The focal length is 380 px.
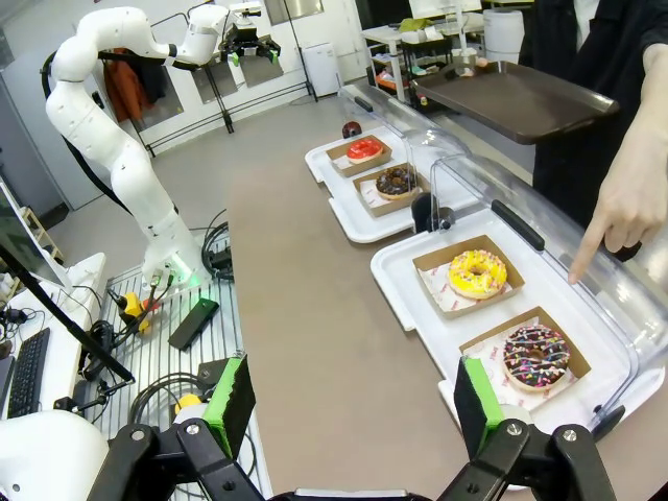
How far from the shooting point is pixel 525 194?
0.474 meters

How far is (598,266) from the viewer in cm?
36.0

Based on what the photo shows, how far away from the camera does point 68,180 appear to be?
3475 millimetres

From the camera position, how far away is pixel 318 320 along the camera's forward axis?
626 mm

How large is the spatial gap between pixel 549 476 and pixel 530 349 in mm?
412

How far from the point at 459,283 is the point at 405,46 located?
2854 millimetres

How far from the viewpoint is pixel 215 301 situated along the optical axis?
36.96 inches

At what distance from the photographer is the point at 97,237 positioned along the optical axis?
3004 millimetres

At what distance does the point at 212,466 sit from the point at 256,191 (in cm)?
95.5

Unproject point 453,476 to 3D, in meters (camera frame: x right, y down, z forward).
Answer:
(0.145, 0.265, 0.395)

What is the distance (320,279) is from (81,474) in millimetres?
512

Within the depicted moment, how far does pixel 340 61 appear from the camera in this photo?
3971 millimetres

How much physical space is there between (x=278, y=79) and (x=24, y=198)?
11.070ft

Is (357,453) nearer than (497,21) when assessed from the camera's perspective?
Yes

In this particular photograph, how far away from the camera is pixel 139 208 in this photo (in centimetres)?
82.4

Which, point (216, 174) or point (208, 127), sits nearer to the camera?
point (216, 174)

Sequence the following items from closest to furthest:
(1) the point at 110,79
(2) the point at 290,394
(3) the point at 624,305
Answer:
(3) the point at 624,305 < (2) the point at 290,394 < (1) the point at 110,79

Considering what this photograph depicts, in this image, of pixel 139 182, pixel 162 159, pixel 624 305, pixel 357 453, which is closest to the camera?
pixel 624 305

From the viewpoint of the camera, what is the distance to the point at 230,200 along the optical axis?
994 mm

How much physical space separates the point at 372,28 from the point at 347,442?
3.988m

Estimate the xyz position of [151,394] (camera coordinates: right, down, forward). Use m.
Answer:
(-0.400, 0.293, 0.725)

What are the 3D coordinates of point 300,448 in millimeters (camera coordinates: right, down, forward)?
(-48, 256, 470)

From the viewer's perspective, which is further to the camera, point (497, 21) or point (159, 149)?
point (159, 149)
